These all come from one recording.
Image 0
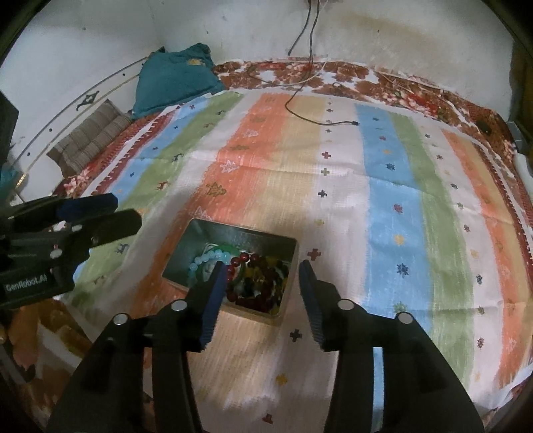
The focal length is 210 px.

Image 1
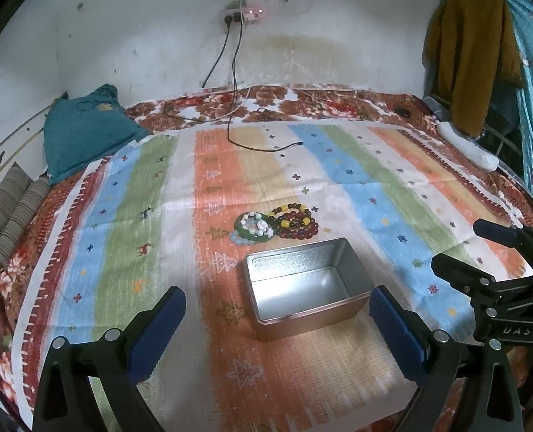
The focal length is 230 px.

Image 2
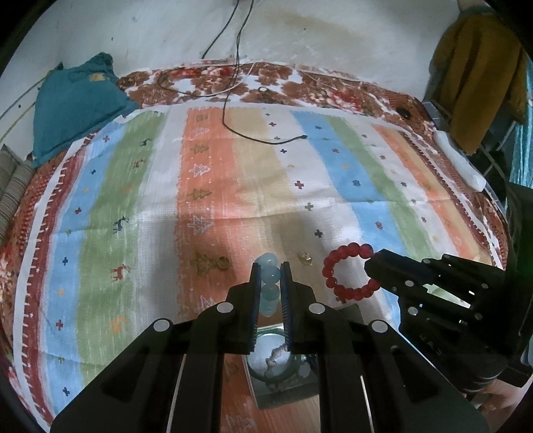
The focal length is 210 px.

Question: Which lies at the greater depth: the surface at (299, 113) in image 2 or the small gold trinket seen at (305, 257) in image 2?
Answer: The surface at (299, 113) in image 2 lies farther out.

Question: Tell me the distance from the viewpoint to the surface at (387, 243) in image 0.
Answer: Depth: 273 mm.

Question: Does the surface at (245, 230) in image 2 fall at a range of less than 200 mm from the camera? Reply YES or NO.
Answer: NO

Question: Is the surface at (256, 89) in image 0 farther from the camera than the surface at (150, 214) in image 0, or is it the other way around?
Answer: The surface at (256, 89) in image 0, by depth.

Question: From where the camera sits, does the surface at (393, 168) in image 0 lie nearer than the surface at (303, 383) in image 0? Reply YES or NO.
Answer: NO

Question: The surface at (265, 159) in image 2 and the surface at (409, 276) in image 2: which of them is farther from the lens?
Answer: I'd go with the surface at (265, 159) in image 2.

